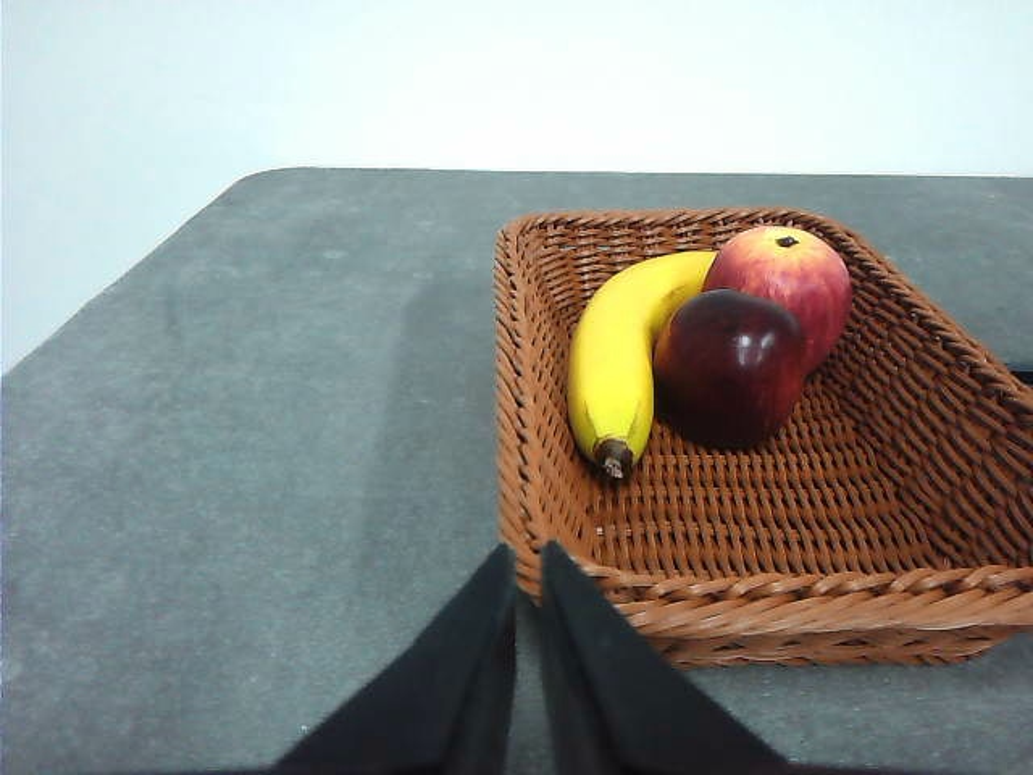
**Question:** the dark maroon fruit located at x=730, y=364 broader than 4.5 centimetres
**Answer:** yes

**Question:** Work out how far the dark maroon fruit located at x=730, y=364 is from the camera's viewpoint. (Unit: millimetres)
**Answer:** Its depth is about 295 millimetres.

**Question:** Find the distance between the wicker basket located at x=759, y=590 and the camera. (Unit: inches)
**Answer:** The wicker basket located at x=759, y=590 sits about 7.5 inches away.

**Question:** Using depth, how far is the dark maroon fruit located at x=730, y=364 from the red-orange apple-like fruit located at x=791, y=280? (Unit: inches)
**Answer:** 2.6 inches

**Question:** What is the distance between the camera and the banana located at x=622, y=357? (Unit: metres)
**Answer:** Roughly 0.315 metres from the viewpoint.

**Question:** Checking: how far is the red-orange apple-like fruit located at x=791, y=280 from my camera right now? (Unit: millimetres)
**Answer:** Roughly 331 millimetres.

